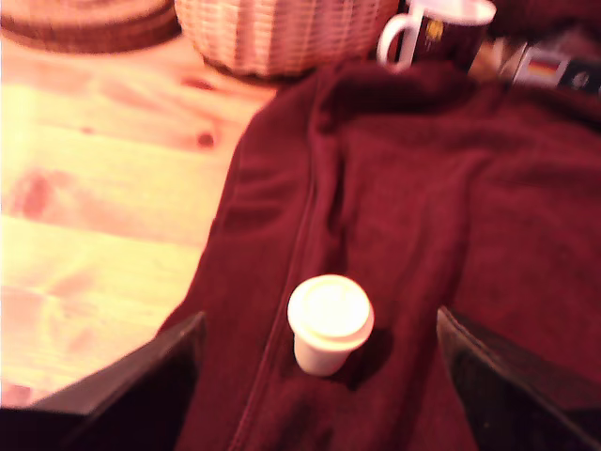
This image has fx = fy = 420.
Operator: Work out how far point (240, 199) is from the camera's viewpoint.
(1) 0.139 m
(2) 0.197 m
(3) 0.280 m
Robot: (3)
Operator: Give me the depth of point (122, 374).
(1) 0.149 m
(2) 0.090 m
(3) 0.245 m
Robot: (2)
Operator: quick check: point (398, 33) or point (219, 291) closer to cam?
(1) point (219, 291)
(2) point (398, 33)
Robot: (1)
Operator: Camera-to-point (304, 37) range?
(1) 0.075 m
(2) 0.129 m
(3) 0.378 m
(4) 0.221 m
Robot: (3)
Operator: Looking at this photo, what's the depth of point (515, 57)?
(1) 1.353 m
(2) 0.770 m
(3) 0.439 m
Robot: (3)
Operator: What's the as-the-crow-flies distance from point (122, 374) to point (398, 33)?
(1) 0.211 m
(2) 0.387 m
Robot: (2)
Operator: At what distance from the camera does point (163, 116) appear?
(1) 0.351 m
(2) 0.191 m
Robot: (1)
